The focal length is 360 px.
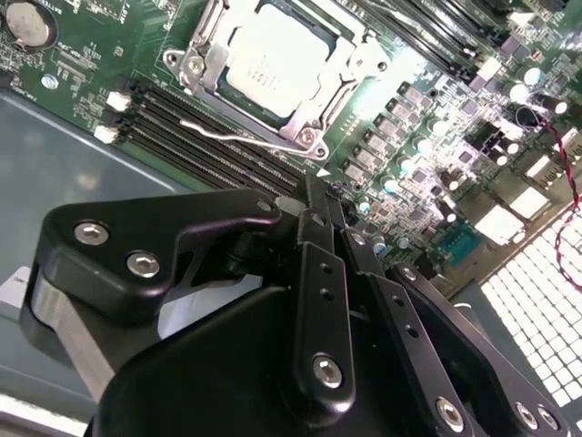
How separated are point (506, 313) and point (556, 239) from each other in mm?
45

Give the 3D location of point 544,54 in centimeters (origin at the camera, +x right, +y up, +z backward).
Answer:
(13.1, 8.3, -18.2)

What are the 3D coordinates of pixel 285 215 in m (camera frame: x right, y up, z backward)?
(-0.002, 0.000, -0.121)

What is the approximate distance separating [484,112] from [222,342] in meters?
0.194

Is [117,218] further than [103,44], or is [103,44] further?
[103,44]

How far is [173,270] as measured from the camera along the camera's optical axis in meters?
0.073

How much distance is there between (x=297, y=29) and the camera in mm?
172

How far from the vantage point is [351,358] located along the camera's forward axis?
6.8 centimetres

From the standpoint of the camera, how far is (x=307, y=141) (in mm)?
201

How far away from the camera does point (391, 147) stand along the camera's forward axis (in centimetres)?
20.7

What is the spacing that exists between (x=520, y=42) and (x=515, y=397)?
0.158m

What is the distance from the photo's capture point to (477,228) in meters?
0.199

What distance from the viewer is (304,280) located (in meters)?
0.084

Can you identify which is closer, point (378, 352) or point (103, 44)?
point (378, 352)

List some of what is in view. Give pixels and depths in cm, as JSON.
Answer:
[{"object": "cpu cover", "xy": [210, 63], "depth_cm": 18.1}]

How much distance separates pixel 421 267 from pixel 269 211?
163mm

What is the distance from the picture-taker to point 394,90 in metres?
0.192

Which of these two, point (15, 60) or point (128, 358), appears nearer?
point (128, 358)
